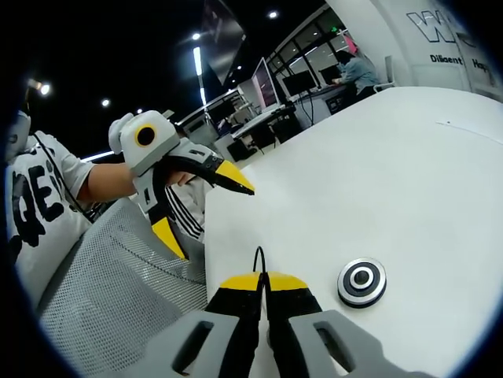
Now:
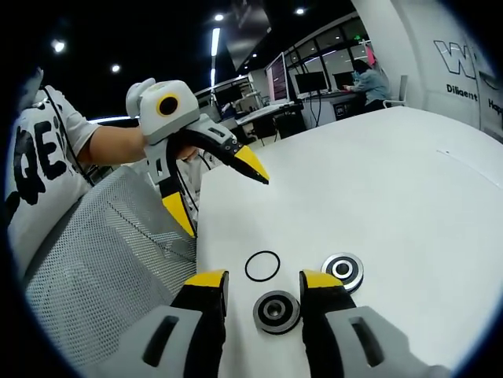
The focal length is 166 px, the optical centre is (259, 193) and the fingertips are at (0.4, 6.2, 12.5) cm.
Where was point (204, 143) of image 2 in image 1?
[187, 166]
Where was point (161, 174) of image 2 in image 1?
[149, 202]
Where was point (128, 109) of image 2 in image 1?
[111, 146]
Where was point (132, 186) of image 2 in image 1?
[132, 218]
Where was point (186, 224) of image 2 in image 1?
[177, 248]
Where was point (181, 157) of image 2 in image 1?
[172, 183]
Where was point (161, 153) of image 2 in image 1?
[148, 183]
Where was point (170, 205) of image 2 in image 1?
[160, 231]
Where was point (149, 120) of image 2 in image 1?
[131, 153]
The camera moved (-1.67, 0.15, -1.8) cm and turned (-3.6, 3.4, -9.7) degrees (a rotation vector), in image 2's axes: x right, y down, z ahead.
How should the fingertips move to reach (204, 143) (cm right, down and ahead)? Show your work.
Same point in image 1: (187, 166)
Lens distortion: small
Without the rotation = (187, 166) rotated by (3.6, -3.4, 9.7) degrees = (181, 141)
Parallax in x = 181 - 204 = -23 px
Pixels from centre = 181 - 259 = -78 px
Depth = (focal length * move right - pixels from centre * move ahead) / parallax = (166 * (-1.67) - (-78) * (-1.8)) / (-23) = (-277.22 - 140.4) / (-23) = -417.62 / (-23) = 18.2 cm
Right of the camera ≈ -6.4 cm
Down from the camera ≈ -5.8 cm
From the fingertips = (right, down, depth) - fingertips = (-6.4, -5.8, 18.2) - (0.4, 6.2, 12.5) = (-6.8, -12.0, 5.7) cm
Is that point where the fingertips would close? no
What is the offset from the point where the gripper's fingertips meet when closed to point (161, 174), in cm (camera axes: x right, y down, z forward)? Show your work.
Same point in image 1: (149, 202)
Lens distortion: too large to triangulate
Depth by eye ≈ 16.0 cm
Right of the camera ≈ -10.8 cm
Down from the camera ≈ -2.1 cm
From the fingertips = (right, down, depth) - fingertips = (-10.8, -2.1, 16.0) - (0.4, 6.2, 12.5) = (-11.2, -8.3, 3.5) cm
Is that point where the fingertips would close? no
